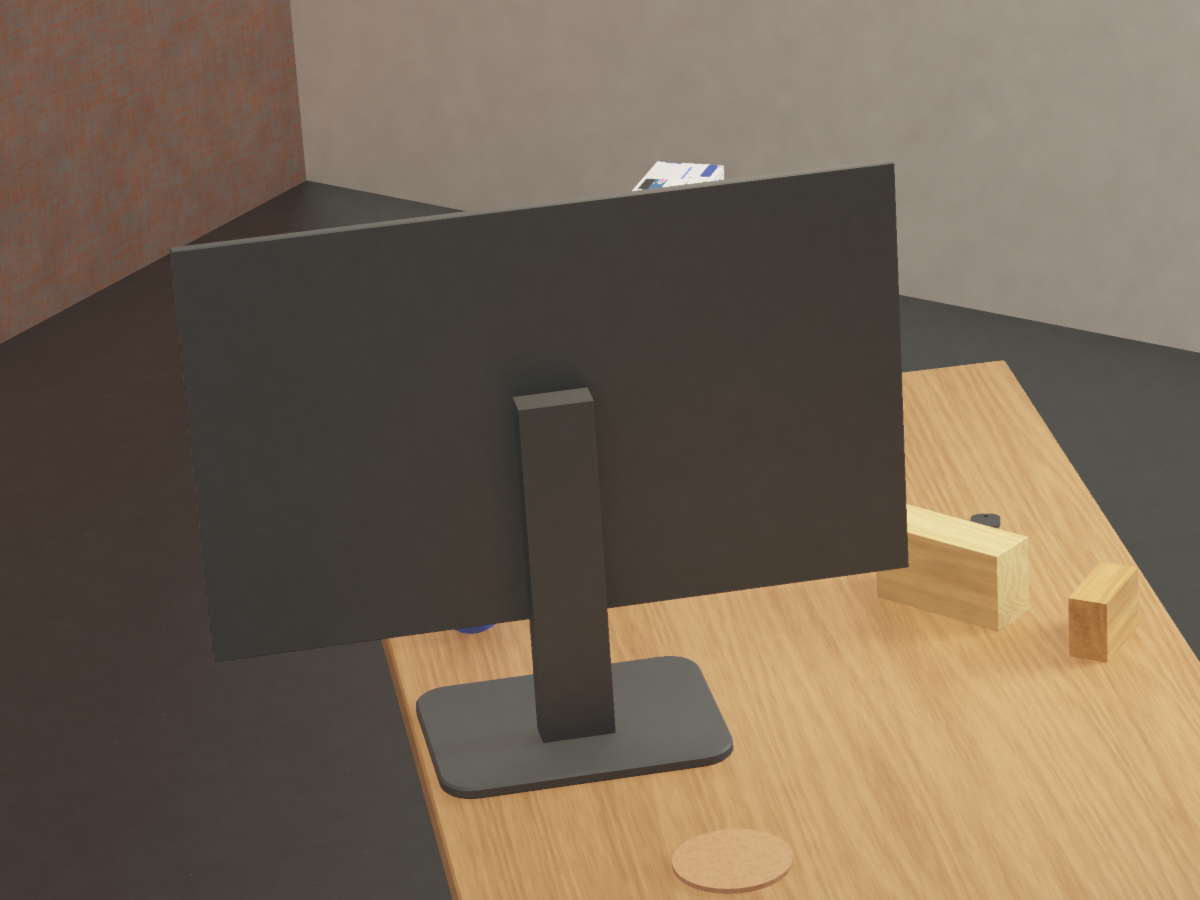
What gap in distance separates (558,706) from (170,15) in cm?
349.4

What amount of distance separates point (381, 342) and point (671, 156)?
3.403 meters

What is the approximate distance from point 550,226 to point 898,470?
0.335 m

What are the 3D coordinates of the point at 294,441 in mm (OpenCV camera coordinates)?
(-220, -6, 3235)

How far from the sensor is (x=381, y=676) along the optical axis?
544.5 centimetres

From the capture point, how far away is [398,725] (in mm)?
5326

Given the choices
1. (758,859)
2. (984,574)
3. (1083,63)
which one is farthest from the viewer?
(1083,63)

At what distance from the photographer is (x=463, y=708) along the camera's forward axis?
339.7 centimetres

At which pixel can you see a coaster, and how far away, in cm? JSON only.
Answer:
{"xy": [732, 861], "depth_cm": 317.2}

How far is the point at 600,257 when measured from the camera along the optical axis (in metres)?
3.222

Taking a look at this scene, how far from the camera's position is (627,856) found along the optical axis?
125.81 inches

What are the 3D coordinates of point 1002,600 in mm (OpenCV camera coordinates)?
(311, 116, 3476)

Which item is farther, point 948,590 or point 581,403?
point 948,590

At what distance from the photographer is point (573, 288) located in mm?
3227

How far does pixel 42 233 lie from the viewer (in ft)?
21.381

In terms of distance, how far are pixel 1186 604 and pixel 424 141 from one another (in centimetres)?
180.3

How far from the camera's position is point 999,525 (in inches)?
143.82

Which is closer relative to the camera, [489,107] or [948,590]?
[948,590]
